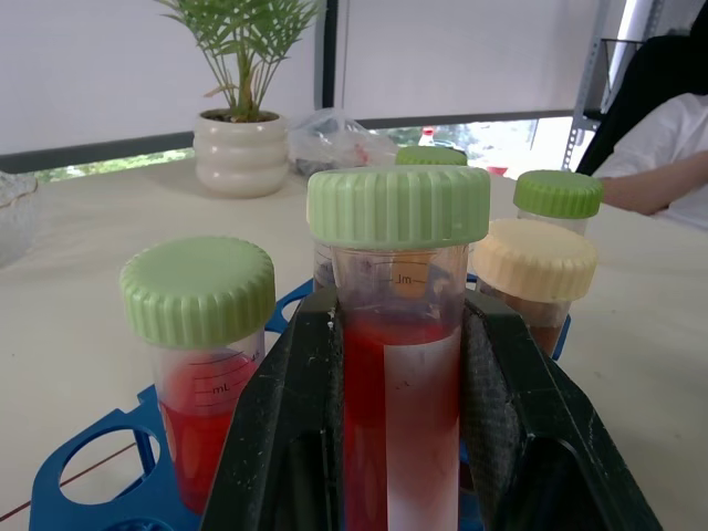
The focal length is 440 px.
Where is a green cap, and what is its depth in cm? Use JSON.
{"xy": [195, 292], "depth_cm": 8.8}
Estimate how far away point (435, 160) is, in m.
0.201
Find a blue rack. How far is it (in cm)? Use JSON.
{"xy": [148, 506], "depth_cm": 11.8}
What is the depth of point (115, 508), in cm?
11.7
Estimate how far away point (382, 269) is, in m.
0.080
